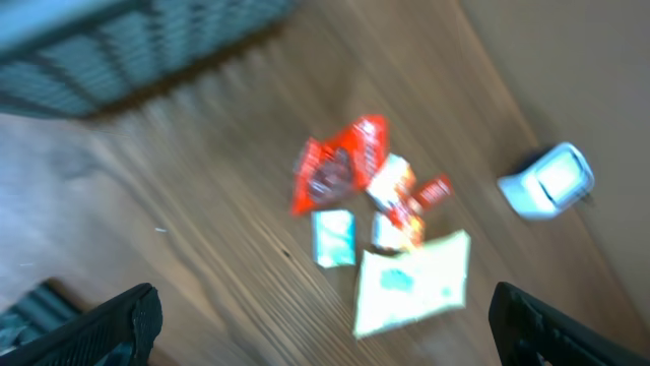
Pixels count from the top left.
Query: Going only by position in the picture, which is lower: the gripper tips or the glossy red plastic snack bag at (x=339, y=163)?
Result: The gripper tips are lower in the picture.
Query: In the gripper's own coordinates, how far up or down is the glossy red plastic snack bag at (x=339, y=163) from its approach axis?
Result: You'd move 97 millimeters down.
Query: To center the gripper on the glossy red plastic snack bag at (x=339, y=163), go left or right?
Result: I'm going with right.
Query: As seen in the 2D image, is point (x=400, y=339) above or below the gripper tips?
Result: In the 2D image, point (x=400, y=339) is below the gripper tips.
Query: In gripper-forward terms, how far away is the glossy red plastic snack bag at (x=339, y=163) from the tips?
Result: Around 338 millimeters to go.
